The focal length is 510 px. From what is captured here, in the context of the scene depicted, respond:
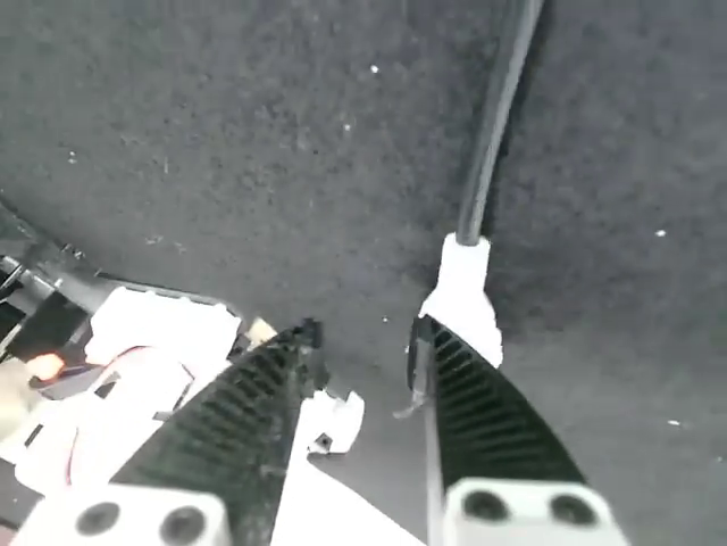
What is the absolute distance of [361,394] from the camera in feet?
0.716

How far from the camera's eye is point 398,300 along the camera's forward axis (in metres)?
0.154

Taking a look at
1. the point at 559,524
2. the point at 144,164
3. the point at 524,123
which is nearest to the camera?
the point at 559,524

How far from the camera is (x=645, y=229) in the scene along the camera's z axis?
10.5cm

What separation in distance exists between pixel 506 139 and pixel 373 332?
0.299 ft

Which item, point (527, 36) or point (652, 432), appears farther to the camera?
point (652, 432)

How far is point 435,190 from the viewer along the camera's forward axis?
114 millimetres

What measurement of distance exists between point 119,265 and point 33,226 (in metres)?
0.034

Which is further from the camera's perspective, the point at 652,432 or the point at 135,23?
the point at 652,432

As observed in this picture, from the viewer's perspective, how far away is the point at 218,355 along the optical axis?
0.630 feet

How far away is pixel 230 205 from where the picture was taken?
143 mm

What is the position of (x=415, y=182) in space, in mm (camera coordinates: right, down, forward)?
(9, -20, 115)

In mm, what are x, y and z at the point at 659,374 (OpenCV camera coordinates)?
(78, 28, 142)

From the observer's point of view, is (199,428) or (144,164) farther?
(144,164)

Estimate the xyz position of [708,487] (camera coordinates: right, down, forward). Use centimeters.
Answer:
(12.1, 7.7, 18.5)

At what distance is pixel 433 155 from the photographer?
0.107 m

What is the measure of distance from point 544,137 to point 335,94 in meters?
0.042

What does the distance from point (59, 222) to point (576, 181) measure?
170 mm

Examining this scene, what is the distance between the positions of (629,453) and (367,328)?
0.342 ft

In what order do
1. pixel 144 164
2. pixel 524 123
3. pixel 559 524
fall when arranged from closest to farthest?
pixel 559 524 → pixel 524 123 → pixel 144 164

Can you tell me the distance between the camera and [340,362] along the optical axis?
200mm

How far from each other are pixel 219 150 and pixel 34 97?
5.2 centimetres

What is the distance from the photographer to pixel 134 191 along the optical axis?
152 millimetres
